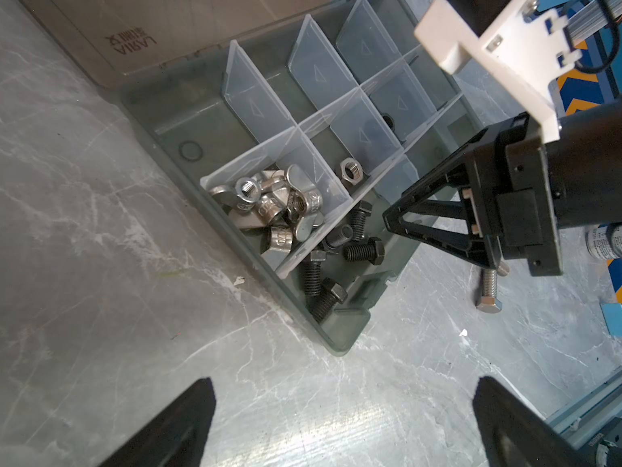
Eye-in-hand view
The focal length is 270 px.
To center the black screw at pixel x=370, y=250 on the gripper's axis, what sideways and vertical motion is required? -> right by 1.0 inches / down by 1.2 inches
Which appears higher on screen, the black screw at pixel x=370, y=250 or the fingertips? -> the black screw at pixel x=370, y=250
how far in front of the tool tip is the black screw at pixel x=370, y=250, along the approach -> 6.0 inches
